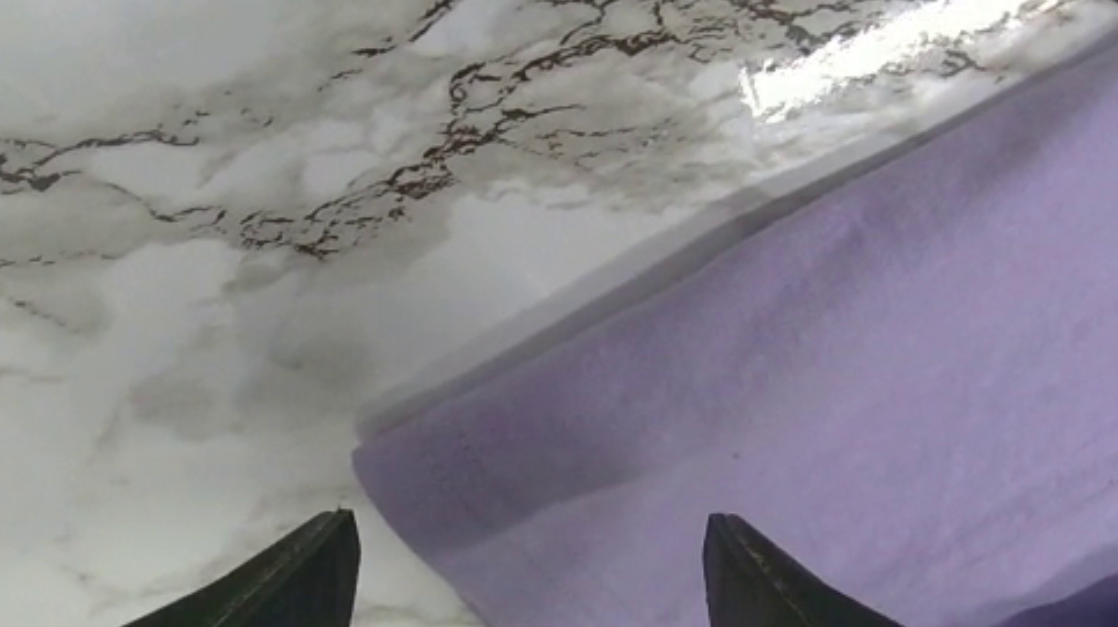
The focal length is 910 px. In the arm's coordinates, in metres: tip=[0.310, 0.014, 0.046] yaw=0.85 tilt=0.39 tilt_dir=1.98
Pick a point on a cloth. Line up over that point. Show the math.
Cloth: pixel (996, 385)
Where the gripper would land: (509, 441)
Gap right in the image ~ 0.101 m
Gap up in the image ~ 0.003 m
Image right, in the arm's axes = (cos(yaw), sin(yaw)) = (cos(0.85), sin(0.85)) = (0.660, 0.751)
Image up, in the arm's axes = (-sin(yaw), cos(yaw)) = (-0.751, 0.660)
Move = gap right * image right + gap up * image up = 0.101 * (0.660, 0.751) + 0.003 * (-0.751, 0.660) = (0.064, 0.078) m
Target = tip + move = (0.310, 0.014) + (0.064, 0.078) = (0.374, 0.092) m
Length of the move = sqrt(0.064**2 + 0.078**2) = 0.101 m
Lined up before moving (within 0.02 m)? 0.101 >= 0.02, so no
